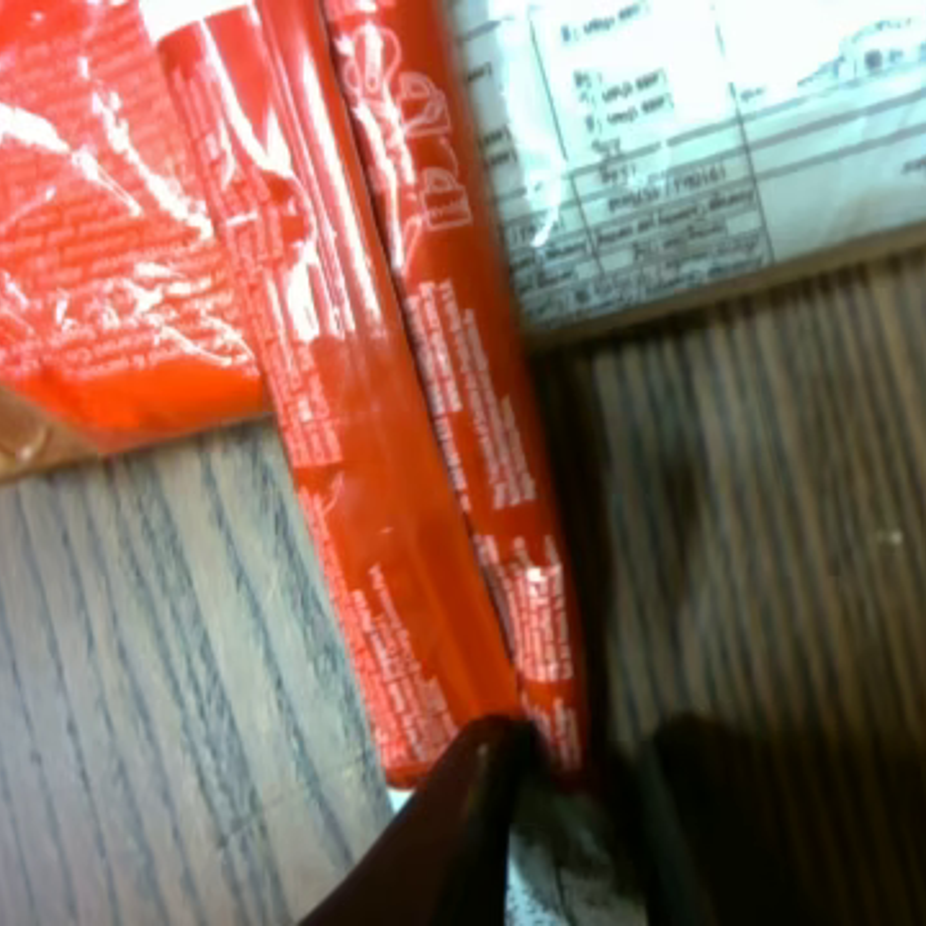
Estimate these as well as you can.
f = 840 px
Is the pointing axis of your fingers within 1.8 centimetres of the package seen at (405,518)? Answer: no
